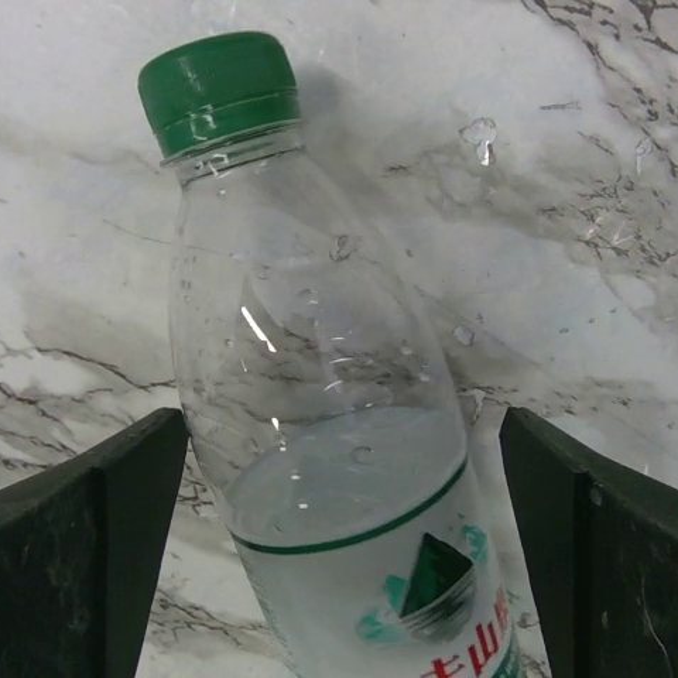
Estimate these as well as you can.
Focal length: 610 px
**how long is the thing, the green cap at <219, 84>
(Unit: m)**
0.032

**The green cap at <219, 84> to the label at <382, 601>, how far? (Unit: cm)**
11.2

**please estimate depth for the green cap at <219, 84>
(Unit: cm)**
12.2

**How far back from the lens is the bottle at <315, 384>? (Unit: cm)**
13.1

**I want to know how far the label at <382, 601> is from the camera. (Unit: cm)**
13.0

